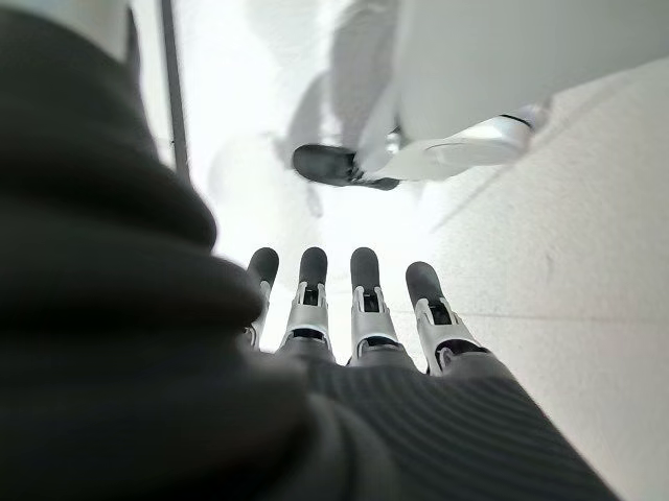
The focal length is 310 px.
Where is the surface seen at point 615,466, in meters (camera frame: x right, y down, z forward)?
(0.557, 0.389, 0.541)

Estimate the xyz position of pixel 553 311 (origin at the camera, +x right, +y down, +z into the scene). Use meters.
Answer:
(0.397, 0.096, 0.503)

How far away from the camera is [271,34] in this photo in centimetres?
46.6

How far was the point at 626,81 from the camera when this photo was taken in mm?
433

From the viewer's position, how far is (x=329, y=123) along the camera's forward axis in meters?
0.485

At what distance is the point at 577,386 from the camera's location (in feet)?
1.710

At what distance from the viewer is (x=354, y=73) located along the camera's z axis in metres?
0.471

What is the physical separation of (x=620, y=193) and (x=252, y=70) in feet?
1.932

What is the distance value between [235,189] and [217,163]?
0.050 m

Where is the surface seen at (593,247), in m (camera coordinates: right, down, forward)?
(0.442, -0.008, 0.479)

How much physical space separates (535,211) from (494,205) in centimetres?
6.2

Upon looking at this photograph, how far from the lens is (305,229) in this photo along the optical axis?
51.5 cm

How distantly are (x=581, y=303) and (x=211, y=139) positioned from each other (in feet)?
2.131

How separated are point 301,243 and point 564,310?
441 mm

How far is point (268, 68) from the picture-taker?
47.6cm

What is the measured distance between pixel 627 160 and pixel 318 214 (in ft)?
1.534

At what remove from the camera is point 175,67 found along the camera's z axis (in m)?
0.447

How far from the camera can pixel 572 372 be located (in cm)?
51.8
